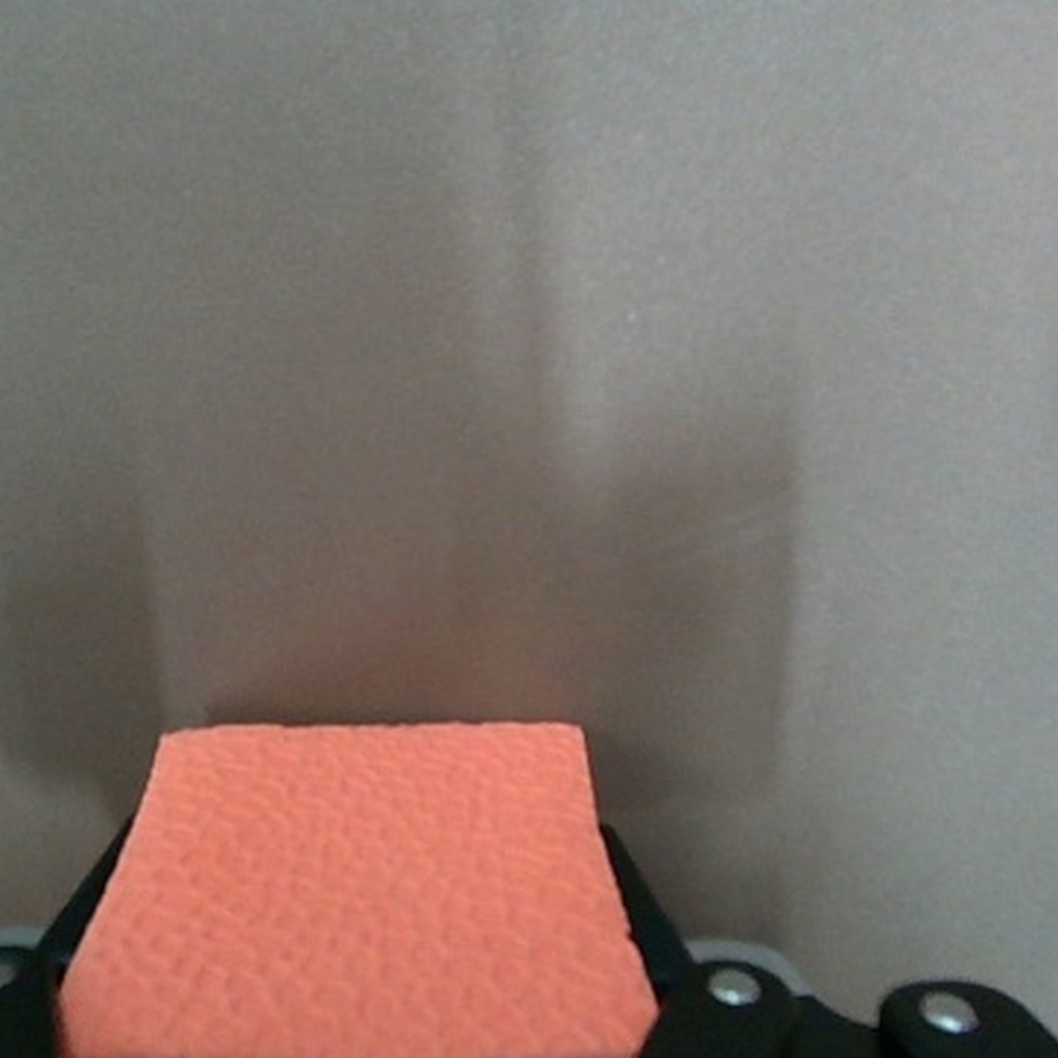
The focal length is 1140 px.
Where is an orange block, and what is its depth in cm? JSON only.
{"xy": [360, 963], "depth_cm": 10.8}
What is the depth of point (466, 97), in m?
0.14
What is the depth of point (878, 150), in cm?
13.6
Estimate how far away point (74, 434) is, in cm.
14.9
